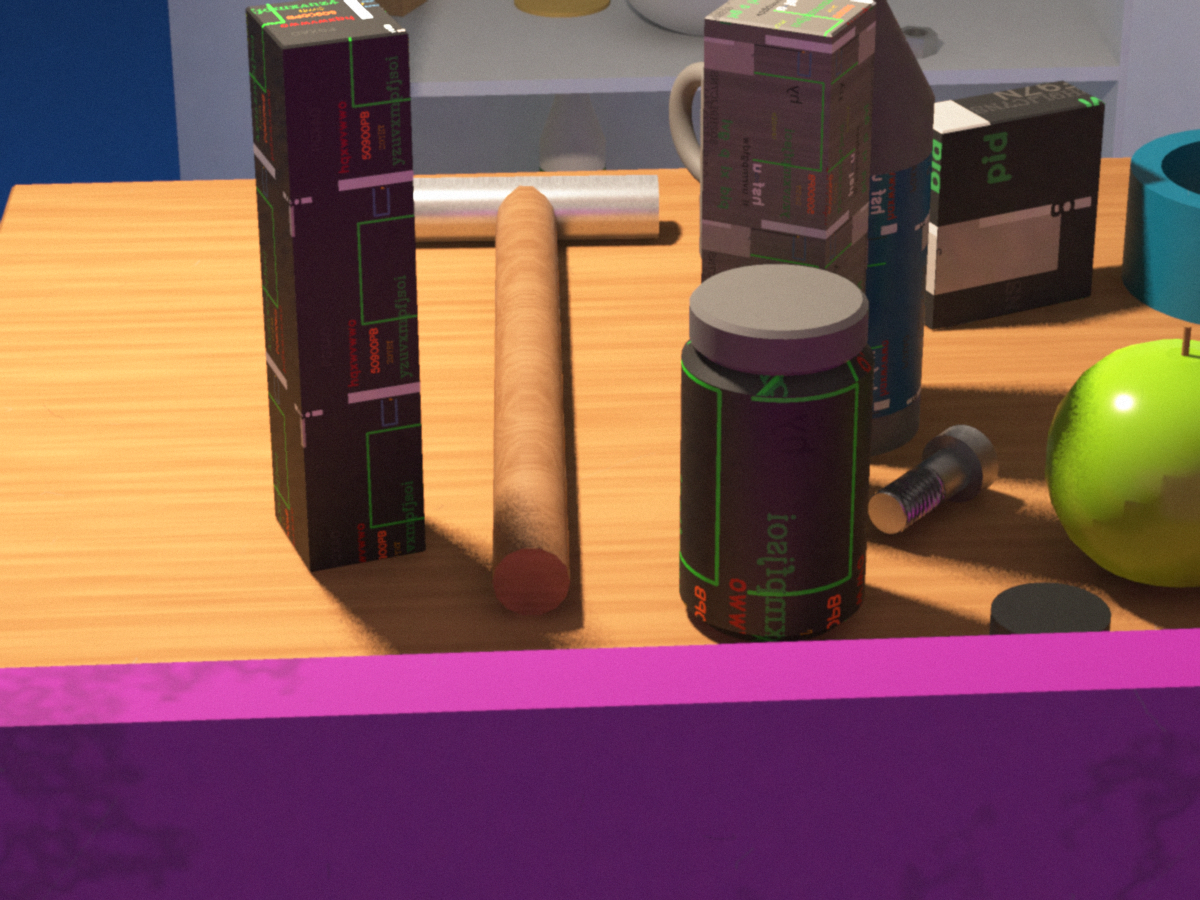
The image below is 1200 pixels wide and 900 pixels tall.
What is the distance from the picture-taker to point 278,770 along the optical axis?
520mm

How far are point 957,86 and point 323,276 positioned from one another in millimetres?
1924

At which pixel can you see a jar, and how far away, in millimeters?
(775, 452), 913 millimeters

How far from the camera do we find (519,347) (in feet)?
3.588

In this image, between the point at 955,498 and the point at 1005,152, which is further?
the point at 1005,152

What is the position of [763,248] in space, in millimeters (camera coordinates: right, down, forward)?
(54, -66, 982)

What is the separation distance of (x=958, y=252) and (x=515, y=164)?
1681 mm

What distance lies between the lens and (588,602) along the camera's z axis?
3.196ft

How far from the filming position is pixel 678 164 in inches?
111.10

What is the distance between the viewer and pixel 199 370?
1.137 metres

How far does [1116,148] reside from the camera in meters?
2.507

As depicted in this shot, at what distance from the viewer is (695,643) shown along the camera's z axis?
3.117 feet

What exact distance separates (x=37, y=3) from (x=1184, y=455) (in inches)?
110.19

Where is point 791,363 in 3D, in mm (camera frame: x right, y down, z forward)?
(58, -26, 903)

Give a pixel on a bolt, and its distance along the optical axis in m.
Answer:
(937, 479), 1.014 m

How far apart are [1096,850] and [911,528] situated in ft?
1.591

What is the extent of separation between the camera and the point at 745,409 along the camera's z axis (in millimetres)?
909

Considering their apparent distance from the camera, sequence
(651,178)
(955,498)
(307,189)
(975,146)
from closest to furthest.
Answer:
1. (307,189)
2. (955,498)
3. (975,146)
4. (651,178)

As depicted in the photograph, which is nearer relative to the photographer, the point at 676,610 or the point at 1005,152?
the point at 676,610
